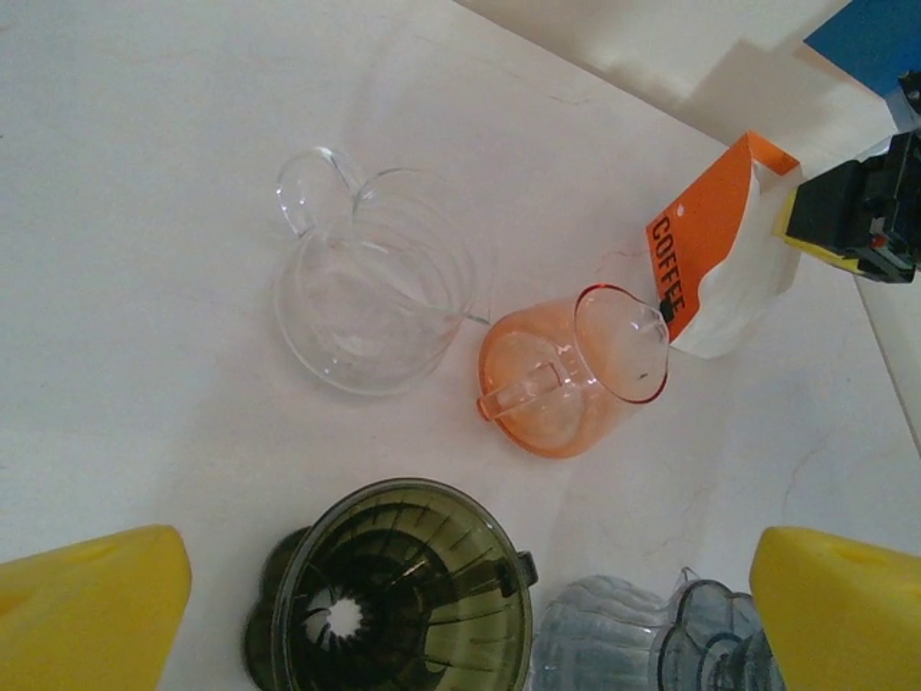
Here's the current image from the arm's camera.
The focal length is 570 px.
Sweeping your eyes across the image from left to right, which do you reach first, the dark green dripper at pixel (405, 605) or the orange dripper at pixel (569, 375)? the dark green dripper
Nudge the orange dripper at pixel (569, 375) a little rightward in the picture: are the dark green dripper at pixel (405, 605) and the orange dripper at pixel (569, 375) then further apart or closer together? further apart
